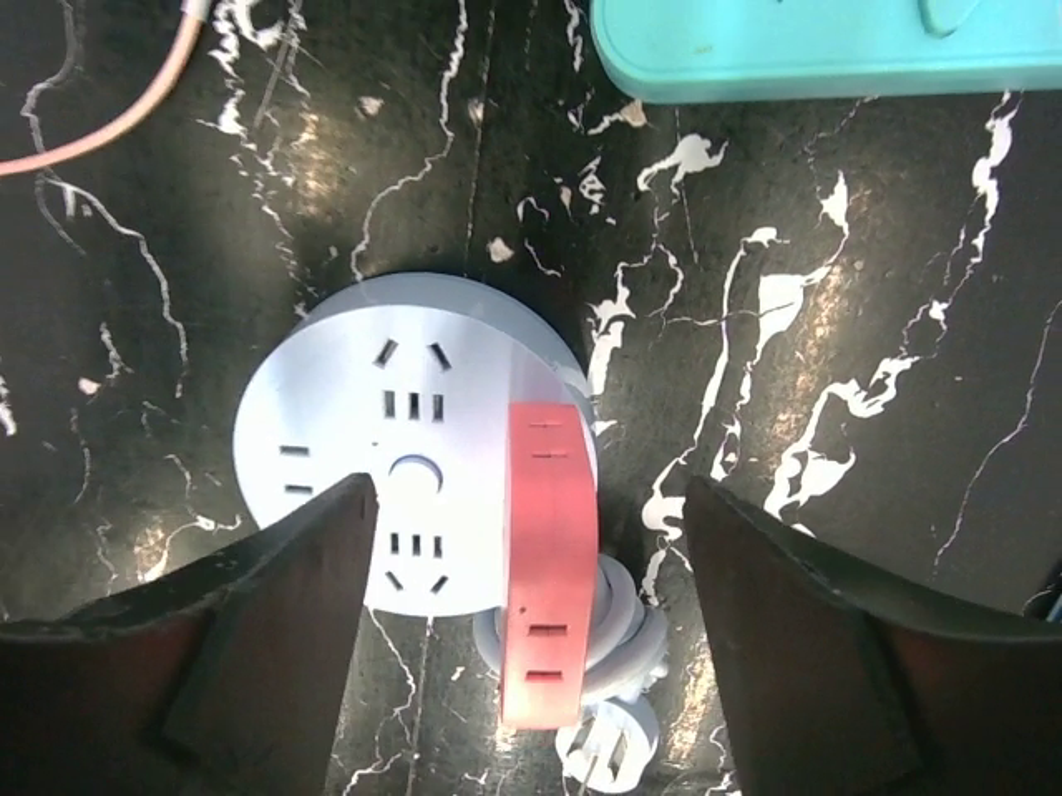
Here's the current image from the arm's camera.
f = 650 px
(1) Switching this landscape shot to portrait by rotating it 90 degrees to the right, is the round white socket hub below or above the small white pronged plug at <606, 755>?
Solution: above
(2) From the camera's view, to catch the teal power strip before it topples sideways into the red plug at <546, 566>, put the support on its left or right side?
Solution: left
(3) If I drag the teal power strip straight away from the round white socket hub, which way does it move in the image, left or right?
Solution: right
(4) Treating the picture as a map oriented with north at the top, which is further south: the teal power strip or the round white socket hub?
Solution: the round white socket hub
